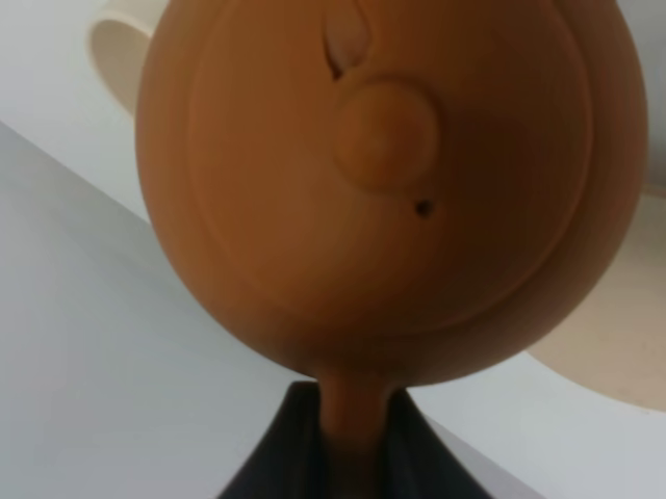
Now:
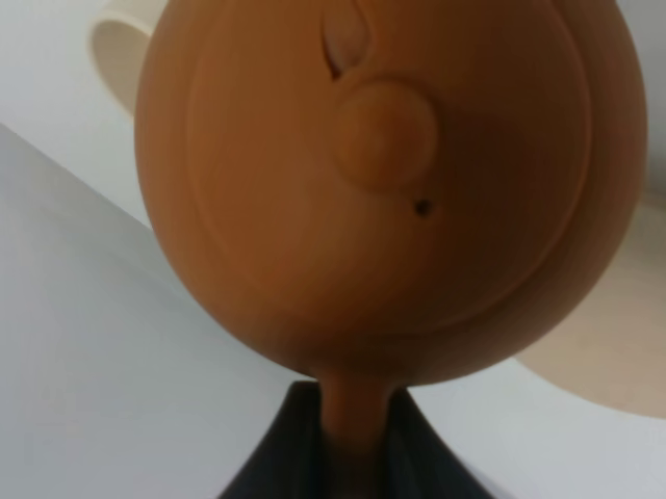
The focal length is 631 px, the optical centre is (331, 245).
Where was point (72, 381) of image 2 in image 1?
[81, 386]
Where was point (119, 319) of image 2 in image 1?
[127, 324]
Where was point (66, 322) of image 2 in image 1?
[75, 327]
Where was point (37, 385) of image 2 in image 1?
[47, 390]
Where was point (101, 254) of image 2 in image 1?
[109, 258]
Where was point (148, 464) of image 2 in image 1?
[158, 468]
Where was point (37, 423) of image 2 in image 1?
[48, 429]
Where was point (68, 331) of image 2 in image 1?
[77, 336]
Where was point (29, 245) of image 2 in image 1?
[37, 251]
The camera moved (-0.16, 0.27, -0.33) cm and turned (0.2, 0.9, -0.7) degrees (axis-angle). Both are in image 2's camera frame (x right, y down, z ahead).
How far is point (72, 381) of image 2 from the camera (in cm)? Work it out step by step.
Match in image 1: (81, 386)
Lens distortion: small
Without the rotation = (81, 386) rotated by (-0.2, -0.9, 0.7) degrees = (68, 386)
Parallax in y = 386 - 381 = 5 px, too small to triangulate
Estimated depth ≈ 42.3 cm
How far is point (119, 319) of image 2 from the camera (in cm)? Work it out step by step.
Match in image 1: (127, 324)
Lens distortion: small
Without the rotation = (127, 324) rotated by (-0.2, -0.9, 0.7) degrees = (115, 324)
Parallax in y = 324 - 319 = 5 px, too small to triangulate
Estimated depth ≈ 43.5 cm
